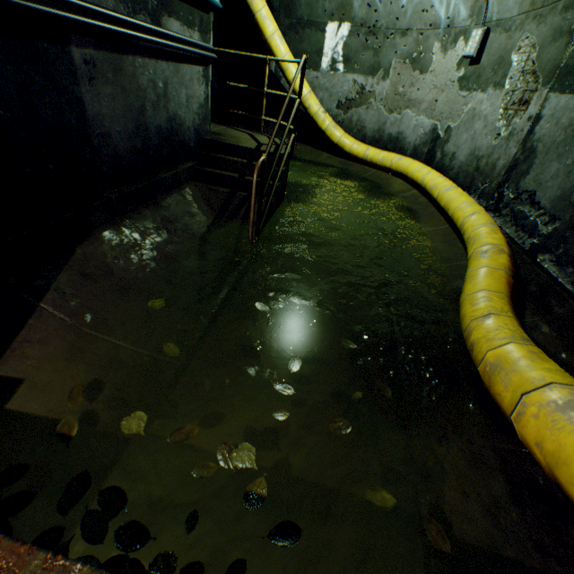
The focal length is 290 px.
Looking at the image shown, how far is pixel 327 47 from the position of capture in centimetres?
741

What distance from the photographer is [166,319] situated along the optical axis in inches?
94.7

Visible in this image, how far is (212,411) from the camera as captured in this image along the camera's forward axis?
197cm

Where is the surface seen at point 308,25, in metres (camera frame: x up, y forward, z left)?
(6.63, 7.28, -0.53)

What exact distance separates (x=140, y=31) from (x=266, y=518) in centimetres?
420

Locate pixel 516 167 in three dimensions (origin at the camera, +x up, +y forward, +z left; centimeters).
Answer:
(165, 395, -315)

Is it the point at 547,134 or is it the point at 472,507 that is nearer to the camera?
the point at 472,507

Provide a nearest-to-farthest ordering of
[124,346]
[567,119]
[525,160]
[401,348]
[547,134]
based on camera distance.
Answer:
[124,346] < [401,348] < [567,119] < [547,134] < [525,160]

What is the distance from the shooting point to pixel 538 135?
3.63 m

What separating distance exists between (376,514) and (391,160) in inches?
285

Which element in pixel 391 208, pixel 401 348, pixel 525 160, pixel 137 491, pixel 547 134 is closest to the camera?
pixel 137 491

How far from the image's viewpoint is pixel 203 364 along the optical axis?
2.27 meters

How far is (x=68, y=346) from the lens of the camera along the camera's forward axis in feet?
6.48

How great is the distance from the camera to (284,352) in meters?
2.49

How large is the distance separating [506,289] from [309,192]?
4564 millimetres

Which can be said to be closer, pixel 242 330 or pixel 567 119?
pixel 242 330

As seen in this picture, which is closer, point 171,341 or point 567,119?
point 171,341

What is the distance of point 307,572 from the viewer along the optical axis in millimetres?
1385

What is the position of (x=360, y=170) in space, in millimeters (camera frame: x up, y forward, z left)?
(3111, 7688, -1982)

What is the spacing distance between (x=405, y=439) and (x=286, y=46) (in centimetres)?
848

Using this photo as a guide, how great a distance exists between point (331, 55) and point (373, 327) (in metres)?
7.88

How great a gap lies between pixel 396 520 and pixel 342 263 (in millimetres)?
2871

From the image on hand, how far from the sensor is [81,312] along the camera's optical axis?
218cm
